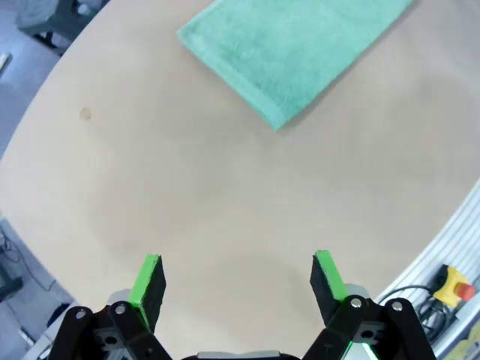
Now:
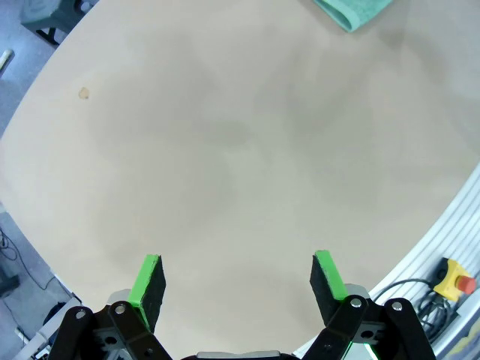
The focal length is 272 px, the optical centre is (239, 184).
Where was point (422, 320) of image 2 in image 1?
[422, 323]
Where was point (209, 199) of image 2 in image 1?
[215, 220]
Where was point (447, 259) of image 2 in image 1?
[447, 266]
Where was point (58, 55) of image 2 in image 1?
[57, 72]
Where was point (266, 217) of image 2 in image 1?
[271, 237]
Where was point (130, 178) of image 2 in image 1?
[135, 199]
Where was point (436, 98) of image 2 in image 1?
[440, 114]
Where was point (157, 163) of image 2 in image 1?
[162, 184]
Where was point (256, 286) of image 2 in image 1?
[262, 301]
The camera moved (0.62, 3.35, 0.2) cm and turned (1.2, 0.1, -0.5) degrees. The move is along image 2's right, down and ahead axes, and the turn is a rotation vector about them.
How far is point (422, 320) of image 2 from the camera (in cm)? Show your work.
Same point in image 1: (422, 323)
Lens distortion: too large to triangulate
Estimated depth: about 49.5 cm
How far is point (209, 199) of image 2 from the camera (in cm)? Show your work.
Same point in image 1: (215, 220)
Lens distortion: small
Corrected for the turn = (215, 220) rotated by (-1.2, -0.1, 0.5) degrees = (214, 226)
Disparity in y = 226 - 199 = 27 px
Pixels from centre = 226 - 184 = 42 px
Depth = (focal length * move down - pixels from centre * move ahead) / disparity = (272 * 3.35 - 42 * 0.2) / 27 = (911.2 - 8.4) / 27 = 902.8 / 27 = 33.4 cm
